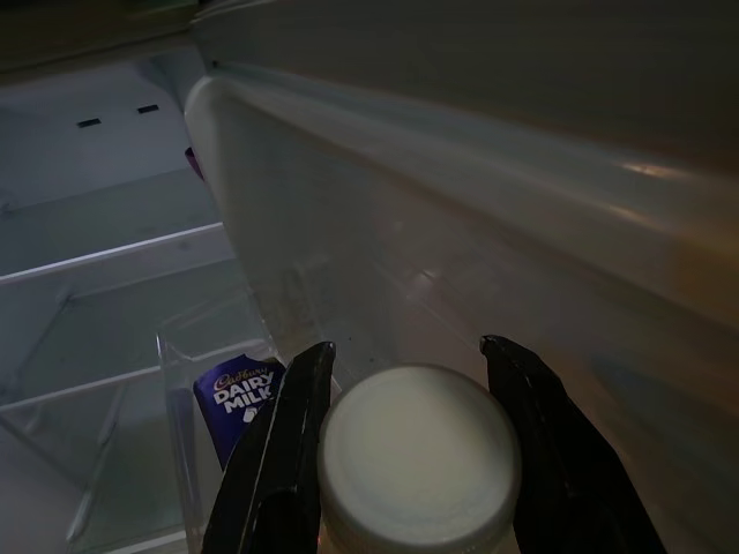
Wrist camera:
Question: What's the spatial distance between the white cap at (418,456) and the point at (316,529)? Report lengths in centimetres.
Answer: 2.0 centimeters

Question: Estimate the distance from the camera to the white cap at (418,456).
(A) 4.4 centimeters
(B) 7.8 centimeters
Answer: B

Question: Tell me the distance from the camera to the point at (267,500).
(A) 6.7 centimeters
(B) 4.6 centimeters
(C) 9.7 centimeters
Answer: A

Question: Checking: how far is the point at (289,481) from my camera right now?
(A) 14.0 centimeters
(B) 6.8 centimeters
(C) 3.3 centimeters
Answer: B

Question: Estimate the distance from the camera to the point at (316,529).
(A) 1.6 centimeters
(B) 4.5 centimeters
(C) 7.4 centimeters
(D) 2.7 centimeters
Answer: C

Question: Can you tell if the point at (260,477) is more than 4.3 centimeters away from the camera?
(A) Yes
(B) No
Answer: A

